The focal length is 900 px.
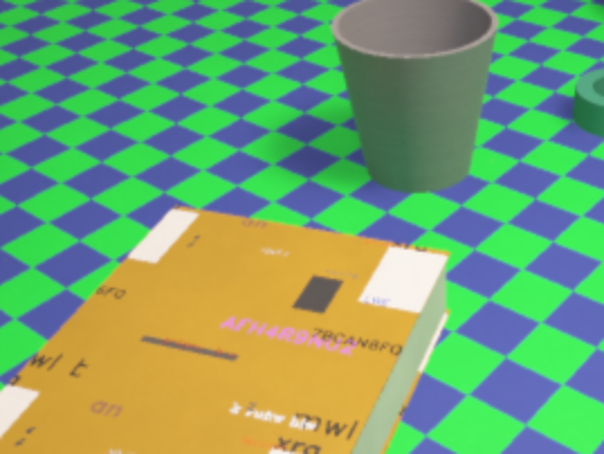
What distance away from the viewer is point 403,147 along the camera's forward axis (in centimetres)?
45.3

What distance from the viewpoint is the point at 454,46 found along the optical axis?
48.2 cm

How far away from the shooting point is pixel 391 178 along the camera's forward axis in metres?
0.47

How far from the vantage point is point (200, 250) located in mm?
391

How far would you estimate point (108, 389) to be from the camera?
0.33 meters
